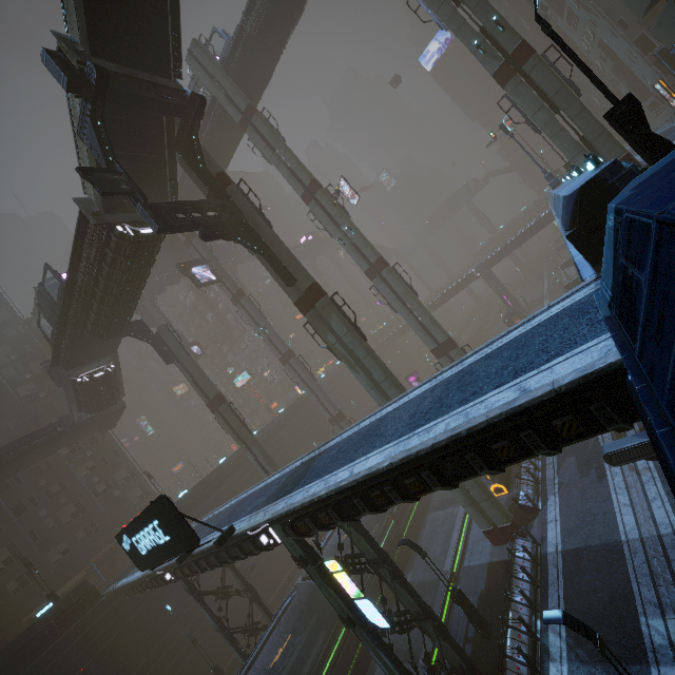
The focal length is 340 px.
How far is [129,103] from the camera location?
1698 centimetres

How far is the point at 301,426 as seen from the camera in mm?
49750

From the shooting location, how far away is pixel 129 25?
16109mm

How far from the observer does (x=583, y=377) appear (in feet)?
16.7

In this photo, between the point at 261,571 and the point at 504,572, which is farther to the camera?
the point at 261,571

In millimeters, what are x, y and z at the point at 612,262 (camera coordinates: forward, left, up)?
(3148, -2563, 703)

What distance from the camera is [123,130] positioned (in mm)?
18328

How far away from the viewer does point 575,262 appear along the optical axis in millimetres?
12141

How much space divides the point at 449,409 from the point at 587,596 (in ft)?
46.5

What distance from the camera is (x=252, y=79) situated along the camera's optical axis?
33.2 m

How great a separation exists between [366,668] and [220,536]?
16.7 meters

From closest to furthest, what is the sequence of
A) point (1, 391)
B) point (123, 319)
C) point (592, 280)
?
point (592, 280) → point (123, 319) → point (1, 391)

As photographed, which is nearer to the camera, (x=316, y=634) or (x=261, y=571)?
(x=316, y=634)

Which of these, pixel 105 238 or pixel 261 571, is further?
pixel 261 571

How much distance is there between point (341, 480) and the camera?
921 cm

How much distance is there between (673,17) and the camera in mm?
21484

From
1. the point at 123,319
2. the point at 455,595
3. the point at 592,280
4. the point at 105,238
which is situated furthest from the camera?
the point at 123,319

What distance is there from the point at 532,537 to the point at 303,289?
61.7ft

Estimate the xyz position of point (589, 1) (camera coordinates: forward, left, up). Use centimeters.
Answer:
(3559, -2653, 3543)

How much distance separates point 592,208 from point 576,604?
1638cm

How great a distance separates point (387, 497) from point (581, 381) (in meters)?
6.16

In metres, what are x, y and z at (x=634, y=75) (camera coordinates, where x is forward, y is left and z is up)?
(42.84, -37.69, 33.27)

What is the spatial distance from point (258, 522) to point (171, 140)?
2212cm
